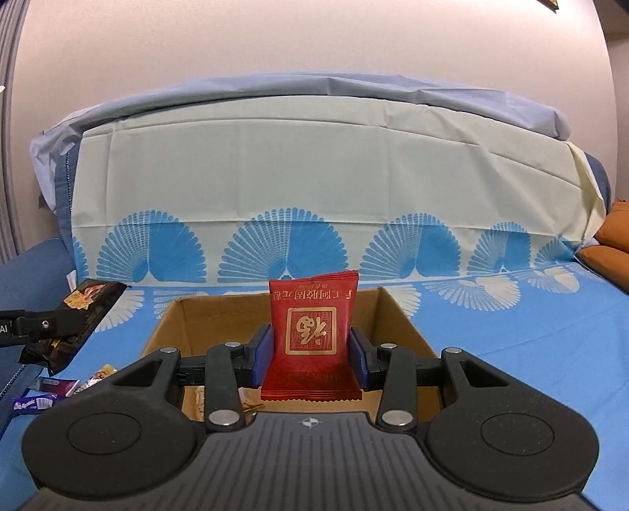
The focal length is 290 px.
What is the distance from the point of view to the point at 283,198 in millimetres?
602

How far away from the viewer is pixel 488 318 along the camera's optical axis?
51.8cm

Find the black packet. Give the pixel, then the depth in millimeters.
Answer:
(98,306), 179 millimeters

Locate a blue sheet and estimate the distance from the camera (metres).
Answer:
(511, 334), 0.457 metres

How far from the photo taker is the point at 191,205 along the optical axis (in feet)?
1.875

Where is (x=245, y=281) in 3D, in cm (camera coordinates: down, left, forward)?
(3.8, 14.1, 61.4)

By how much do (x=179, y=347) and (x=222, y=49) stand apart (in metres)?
0.739

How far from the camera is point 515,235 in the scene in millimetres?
700

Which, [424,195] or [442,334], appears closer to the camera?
[442,334]

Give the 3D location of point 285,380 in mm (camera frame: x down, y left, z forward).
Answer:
(55, 12, 132)

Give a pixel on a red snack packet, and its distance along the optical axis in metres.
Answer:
(313, 334), 0.141 metres

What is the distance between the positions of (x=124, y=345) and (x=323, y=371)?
1.573ft

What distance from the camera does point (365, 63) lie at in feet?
2.205

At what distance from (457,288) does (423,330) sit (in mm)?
204

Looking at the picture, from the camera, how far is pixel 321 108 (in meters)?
0.587

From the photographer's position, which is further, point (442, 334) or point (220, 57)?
point (220, 57)

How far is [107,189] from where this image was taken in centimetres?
52.9

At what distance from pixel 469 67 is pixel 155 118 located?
937mm

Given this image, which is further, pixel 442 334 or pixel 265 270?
pixel 265 270

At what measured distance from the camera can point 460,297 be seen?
1.968 feet
